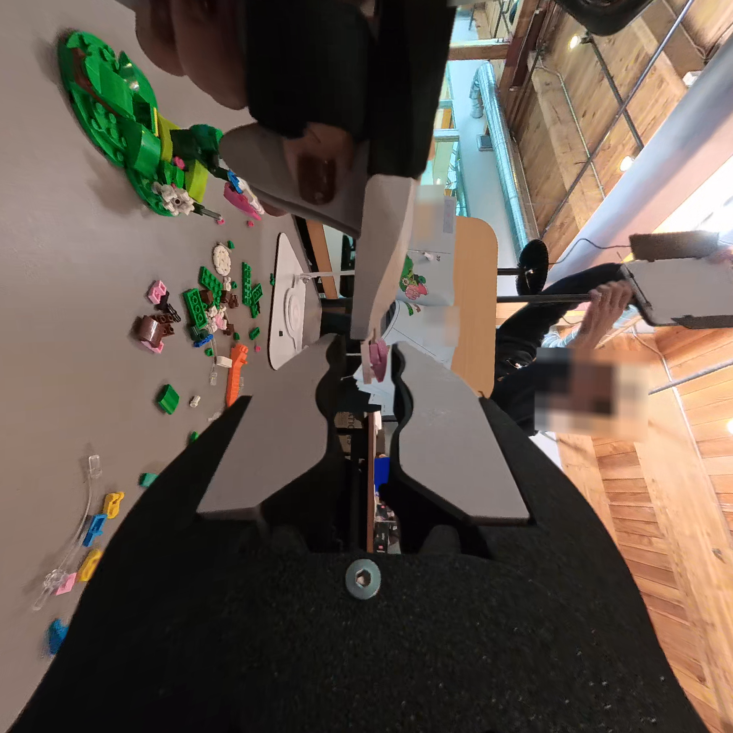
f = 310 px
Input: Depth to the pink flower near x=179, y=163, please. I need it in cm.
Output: 22.1 centimeters
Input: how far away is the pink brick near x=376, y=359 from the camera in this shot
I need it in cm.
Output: 12.2 centimeters
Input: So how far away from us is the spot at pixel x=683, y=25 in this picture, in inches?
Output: 103.4 inches
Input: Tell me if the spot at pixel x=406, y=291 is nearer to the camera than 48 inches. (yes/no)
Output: yes
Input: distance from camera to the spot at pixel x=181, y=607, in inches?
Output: 1.8 inches
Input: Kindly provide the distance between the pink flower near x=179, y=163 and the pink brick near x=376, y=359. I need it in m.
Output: 0.222 meters
